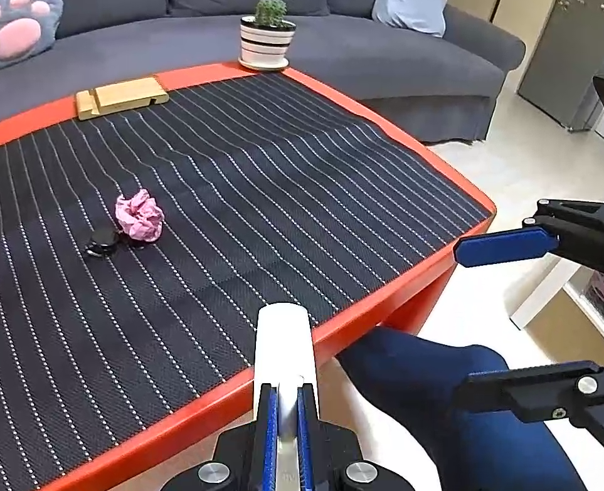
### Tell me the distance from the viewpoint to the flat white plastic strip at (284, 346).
around 13.5 cm

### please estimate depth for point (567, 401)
around 9.8 cm

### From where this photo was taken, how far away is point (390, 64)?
around 110.8 cm

